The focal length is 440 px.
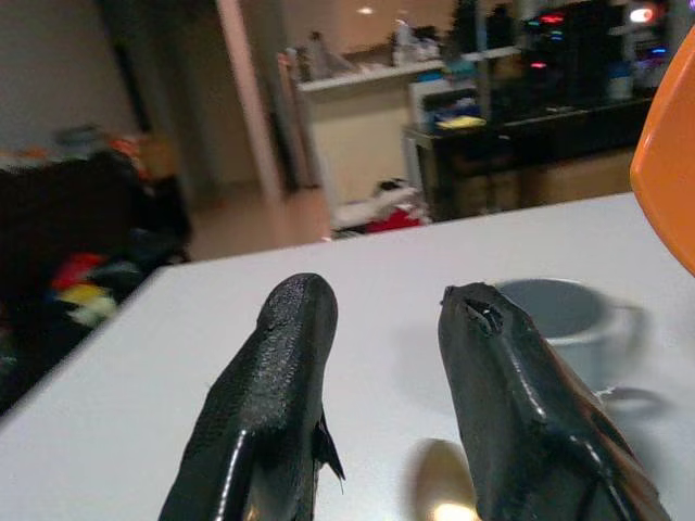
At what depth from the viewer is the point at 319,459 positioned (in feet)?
0.25

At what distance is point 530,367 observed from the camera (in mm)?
66

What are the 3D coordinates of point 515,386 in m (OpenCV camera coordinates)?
(0.024, 0.019, 0.065)

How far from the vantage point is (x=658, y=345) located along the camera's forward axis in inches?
13.19

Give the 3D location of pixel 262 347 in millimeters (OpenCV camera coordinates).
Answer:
(-14, 14, 68)

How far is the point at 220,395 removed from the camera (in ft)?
0.21

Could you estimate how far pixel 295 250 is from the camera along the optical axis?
753 millimetres

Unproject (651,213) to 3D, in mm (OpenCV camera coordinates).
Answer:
(121, -19, 179)

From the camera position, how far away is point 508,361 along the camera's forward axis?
2.64 inches

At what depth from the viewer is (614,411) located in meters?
0.28

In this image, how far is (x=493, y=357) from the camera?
70mm

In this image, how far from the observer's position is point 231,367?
69 millimetres
